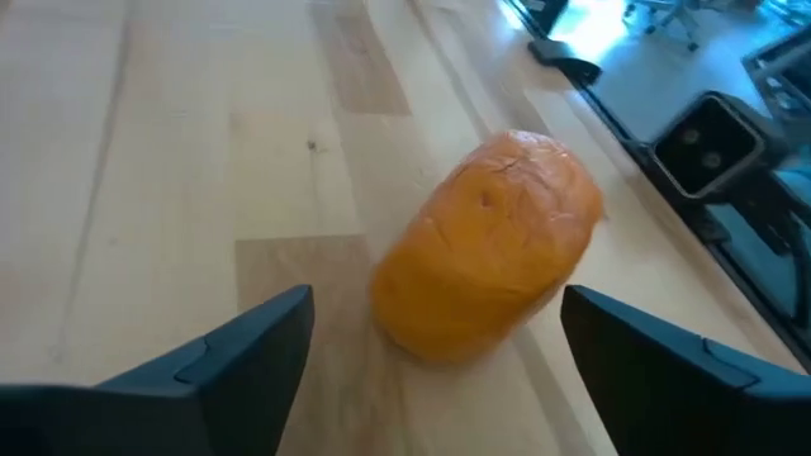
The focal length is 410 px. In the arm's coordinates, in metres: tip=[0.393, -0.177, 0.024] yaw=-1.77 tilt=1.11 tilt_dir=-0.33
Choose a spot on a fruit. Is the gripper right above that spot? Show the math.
Fruit: at (488, 247)
Spot straight below the gripper: (446, 304)
Gap right in the image ≈ 0.004 m
Gap up in the image ≈ 0.006 m
Image right, in the arm's axes = (cos(yaw), sin(yaw)) = (cos(-1.77), sin(-1.77)) = (-0.198, -0.980)
Image up, in the arm's axes = (-sin(yaw), cos(yaw)) = (0.980, -0.198)
Move = gap right × image right + gap up × image up = 0.004 × (-0.198, -0.980) + 0.006 × (0.980, -0.198) = (0.005, -0.005) m
New position = tip + move = (0.393, -0.177) + (0.005, -0.005) = (0.398, -0.182) m
Distance to move = √(0.005² + (-0.005)²) = 0.007 m
Lined up (within 0.02 m)? 0.007 < 0.02, so yes
